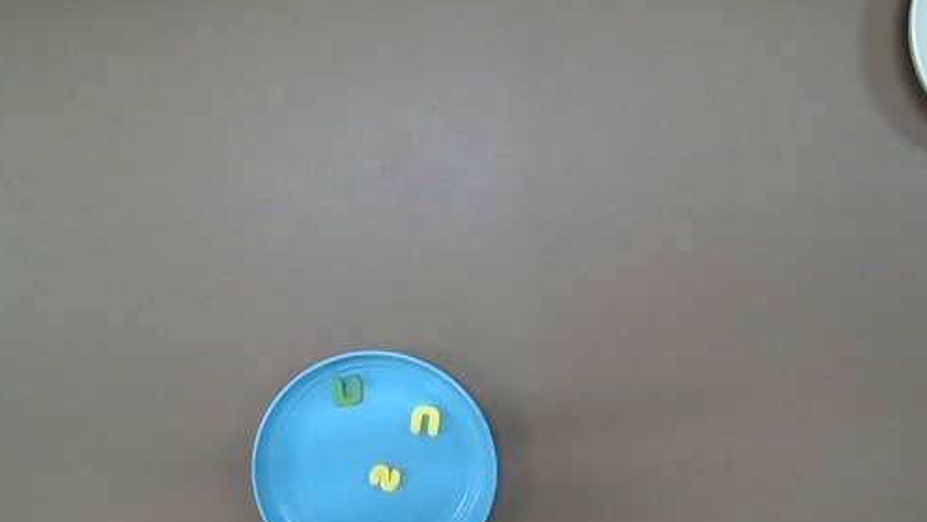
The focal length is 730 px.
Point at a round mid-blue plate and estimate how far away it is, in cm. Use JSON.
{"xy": [372, 461], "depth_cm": 60.1}
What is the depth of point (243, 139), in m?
0.582
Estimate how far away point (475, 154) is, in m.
0.584
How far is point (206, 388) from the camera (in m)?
0.601
